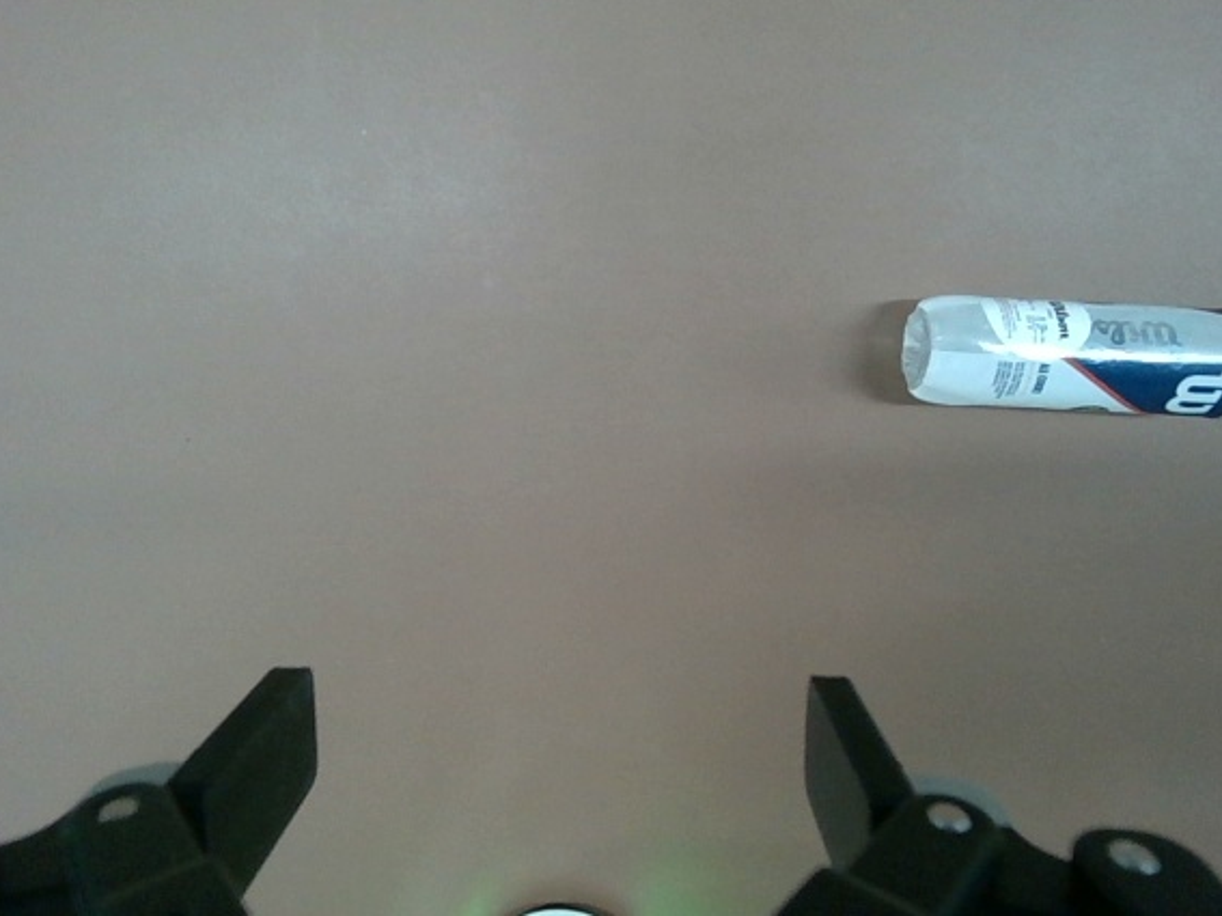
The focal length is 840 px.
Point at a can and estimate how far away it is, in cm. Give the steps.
Pixel: (1031, 354)
Endpoints: (1080, 411), (1085, 303)
Apparent span = sqrt((1085 - 1080)^2 + (411 - 303)^2) = 108 px
Real span ≈ 7.1 cm
Depth = focal length * real span / apparent span = 840 * 7.1 / 108 = 55.2 cm
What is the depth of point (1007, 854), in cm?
10.0
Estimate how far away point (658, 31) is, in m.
0.579
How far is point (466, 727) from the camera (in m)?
0.680
